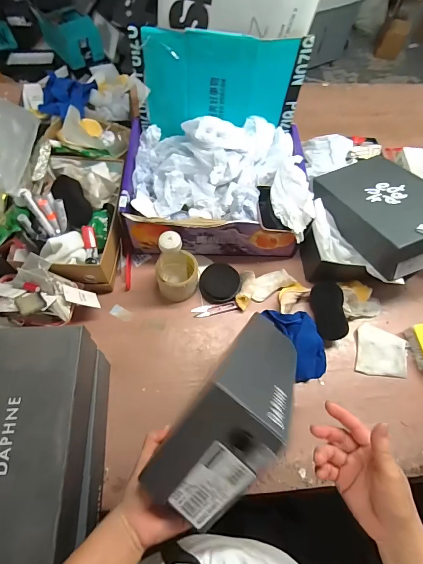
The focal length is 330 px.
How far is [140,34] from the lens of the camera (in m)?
0.640

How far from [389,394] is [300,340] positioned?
0.205m

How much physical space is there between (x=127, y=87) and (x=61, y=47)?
4.670 feet

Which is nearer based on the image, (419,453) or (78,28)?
(419,453)

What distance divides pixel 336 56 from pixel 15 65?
2.170 meters

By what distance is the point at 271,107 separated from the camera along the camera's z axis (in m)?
0.751

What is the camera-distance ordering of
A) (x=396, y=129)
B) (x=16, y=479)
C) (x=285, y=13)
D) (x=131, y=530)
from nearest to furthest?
1. (x=131, y=530)
2. (x=16, y=479)
3. (x=285, y=13)
4. (x=396, y=129)

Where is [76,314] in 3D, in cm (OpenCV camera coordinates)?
(-28.1, 6.8, 68.4)

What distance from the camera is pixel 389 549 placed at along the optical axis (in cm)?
34.5

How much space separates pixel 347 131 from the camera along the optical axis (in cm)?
111.2

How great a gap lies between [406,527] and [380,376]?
0.372 metres

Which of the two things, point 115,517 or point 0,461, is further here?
point 0,461

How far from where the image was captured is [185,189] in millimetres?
711

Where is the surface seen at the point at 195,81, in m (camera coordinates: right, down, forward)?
(-0.035, -0.431, 0.704)

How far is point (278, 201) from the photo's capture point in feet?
2.186

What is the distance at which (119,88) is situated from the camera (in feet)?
2.926

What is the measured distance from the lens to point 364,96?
111.3cm

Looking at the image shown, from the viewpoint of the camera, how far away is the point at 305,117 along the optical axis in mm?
1132

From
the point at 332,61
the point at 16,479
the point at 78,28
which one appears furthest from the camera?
the point at 332,61

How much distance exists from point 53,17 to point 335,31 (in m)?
1.720

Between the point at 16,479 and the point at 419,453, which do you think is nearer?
the point at 16,479

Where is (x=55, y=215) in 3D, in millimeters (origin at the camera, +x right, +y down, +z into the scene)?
(-328, -140, 691)

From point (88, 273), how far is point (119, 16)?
2.067 meters
